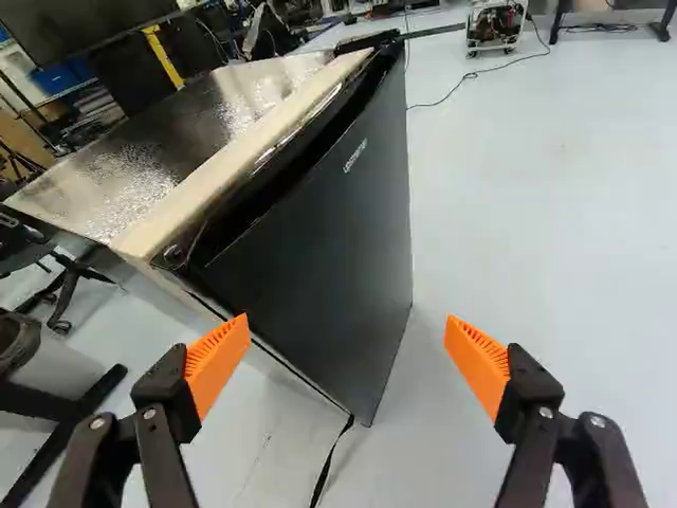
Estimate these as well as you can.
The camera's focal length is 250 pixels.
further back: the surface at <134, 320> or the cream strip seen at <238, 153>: surface at <134, 320>
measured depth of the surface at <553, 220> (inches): 42.8
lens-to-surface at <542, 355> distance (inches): 30.6
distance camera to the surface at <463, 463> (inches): 25.5
